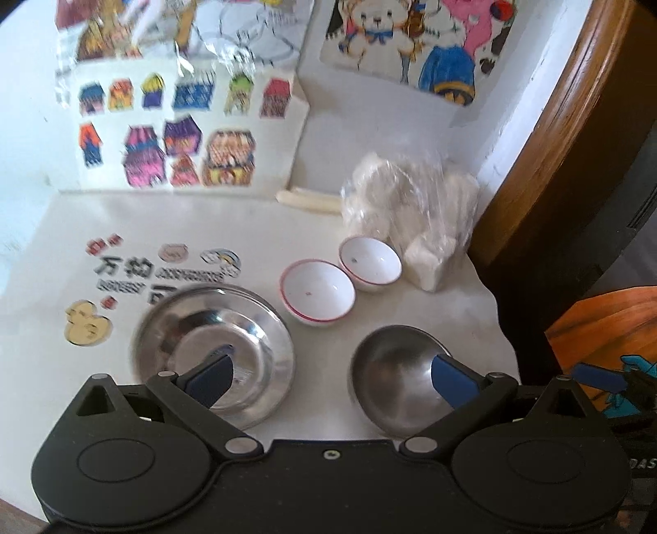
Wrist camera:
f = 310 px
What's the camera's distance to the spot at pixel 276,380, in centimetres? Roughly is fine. I'd say 29 centimetres.
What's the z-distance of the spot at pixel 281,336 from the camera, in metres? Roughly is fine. It's about 0.31 metres away.
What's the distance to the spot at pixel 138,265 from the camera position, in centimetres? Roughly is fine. 35 centimetres.
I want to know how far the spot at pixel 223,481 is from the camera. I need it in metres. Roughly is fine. 0.05 metres or so.
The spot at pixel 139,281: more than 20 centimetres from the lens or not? yep
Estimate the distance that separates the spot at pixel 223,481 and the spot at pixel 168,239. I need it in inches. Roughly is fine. Best guess: 16 inches.
